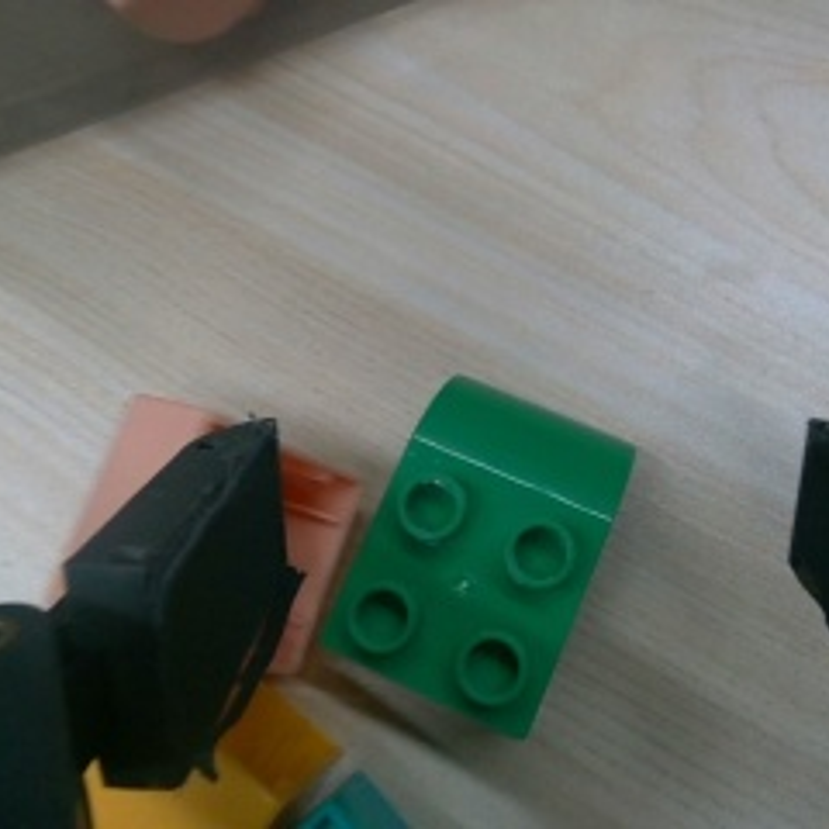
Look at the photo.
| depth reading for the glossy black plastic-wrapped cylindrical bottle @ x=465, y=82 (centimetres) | Can't see any glossy black plastic-wrapped cylindrical bottle |
| the green four-stud brick @ x=485, y=557 width (centimetres) | 3 |
| salmon brick pixel | x=143, y=447 |
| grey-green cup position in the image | No grey-green cup visible |
